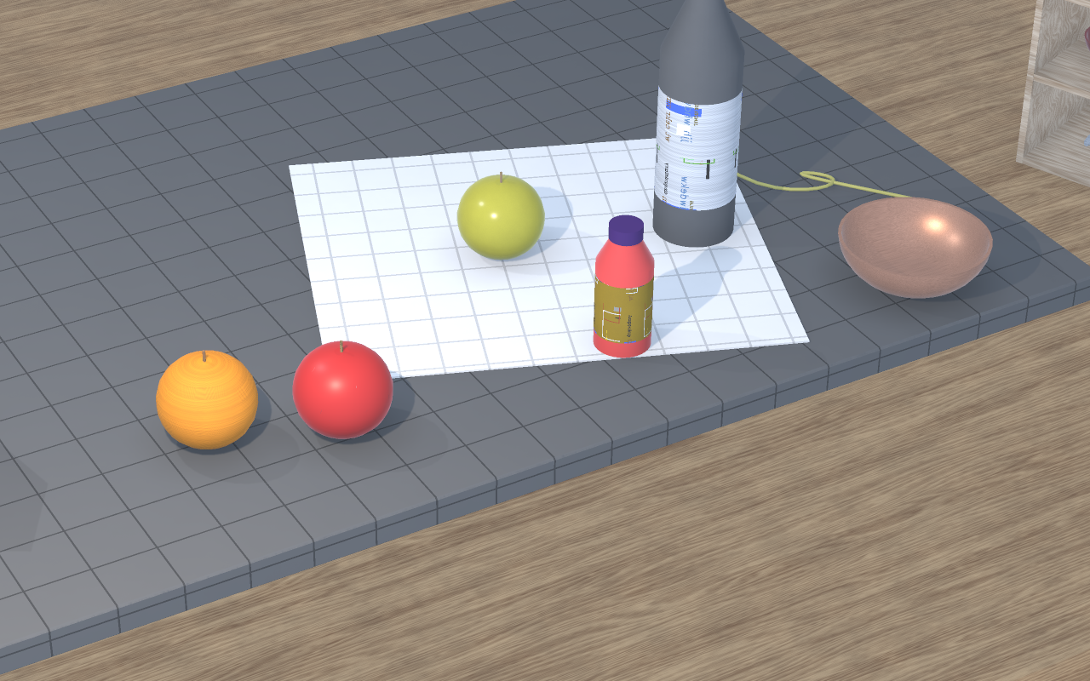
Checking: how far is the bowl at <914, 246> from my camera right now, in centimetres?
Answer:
Around 246 centimeters.
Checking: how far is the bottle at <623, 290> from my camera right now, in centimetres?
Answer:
Around 227 centimeters.
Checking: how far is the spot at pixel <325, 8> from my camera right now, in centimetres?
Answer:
Around 444 centimeters.
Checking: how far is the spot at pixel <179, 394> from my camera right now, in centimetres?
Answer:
Around 215 centimeters.
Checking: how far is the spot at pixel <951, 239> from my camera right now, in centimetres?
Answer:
Around 245 centimeters.
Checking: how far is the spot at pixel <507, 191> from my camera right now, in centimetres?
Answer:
Around 240 centimeters.
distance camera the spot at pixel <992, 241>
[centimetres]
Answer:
Around 240 centimeters.
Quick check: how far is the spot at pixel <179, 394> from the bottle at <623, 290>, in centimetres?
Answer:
Around 39 centimeters.
